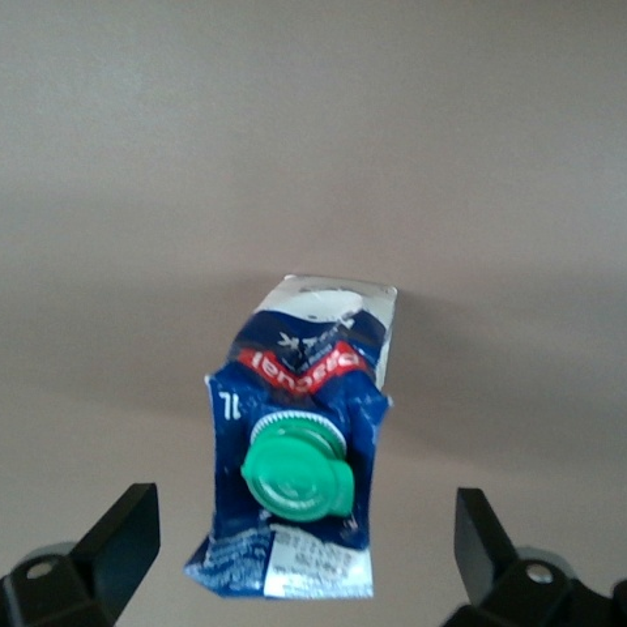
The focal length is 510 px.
### gripper-frame offset to the milk at (301, 431)? Report lengths in centimetres.
left: 0.3 centimeters / up: 2.6 centimeters / back: 0.9 centimeters

